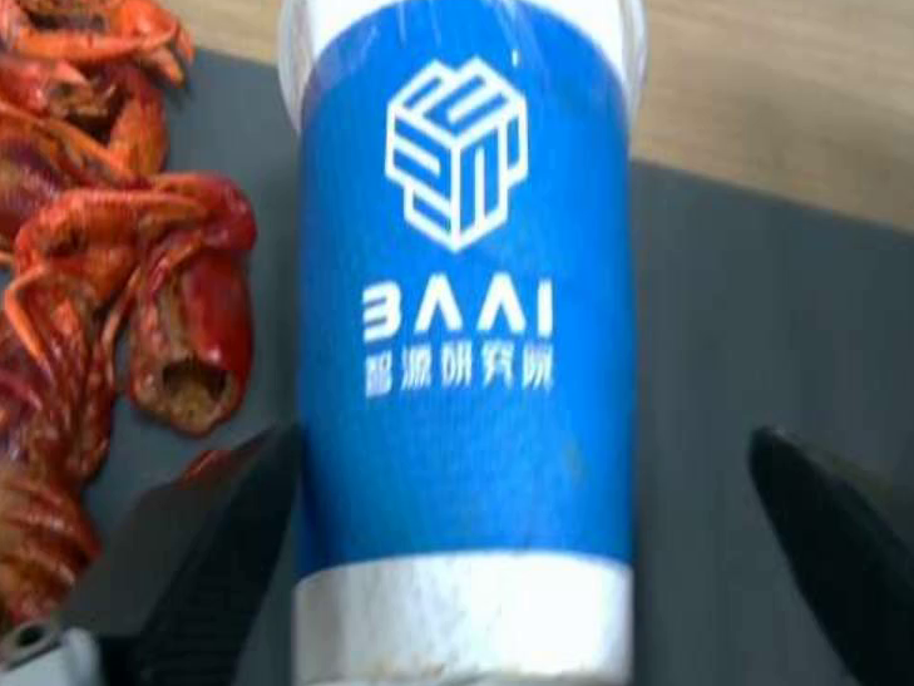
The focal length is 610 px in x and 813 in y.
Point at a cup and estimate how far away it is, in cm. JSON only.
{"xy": [460, 98], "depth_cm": 11.8}
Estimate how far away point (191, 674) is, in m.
0.09
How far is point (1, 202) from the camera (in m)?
0.17
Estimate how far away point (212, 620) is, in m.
0.09
